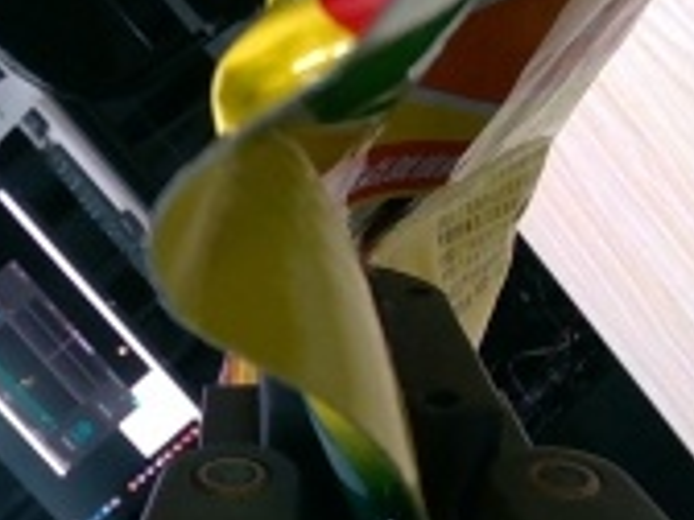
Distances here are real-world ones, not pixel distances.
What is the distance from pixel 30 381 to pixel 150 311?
278 millimetres

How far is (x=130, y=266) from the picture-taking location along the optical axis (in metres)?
1.810

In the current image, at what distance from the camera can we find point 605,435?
161.7 centimetres

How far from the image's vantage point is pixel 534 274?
2035mm

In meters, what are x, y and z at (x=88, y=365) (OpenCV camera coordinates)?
(-0.506, 0.206, 1.717)

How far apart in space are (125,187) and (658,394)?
908 millimetres

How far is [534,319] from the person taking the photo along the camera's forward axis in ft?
6.684

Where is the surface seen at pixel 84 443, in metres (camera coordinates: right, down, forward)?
(-0.515, 0.360, 1.705)

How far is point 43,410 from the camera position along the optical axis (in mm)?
1695

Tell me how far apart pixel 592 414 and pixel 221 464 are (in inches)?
64.48

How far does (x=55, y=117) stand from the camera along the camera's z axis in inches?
54.60

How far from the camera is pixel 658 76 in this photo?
1.319 ft

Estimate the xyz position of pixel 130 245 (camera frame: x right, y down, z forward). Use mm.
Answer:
(-399, -26, 1633)

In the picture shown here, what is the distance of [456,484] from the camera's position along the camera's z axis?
0.081m

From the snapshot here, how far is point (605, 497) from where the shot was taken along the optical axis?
7.3 cm
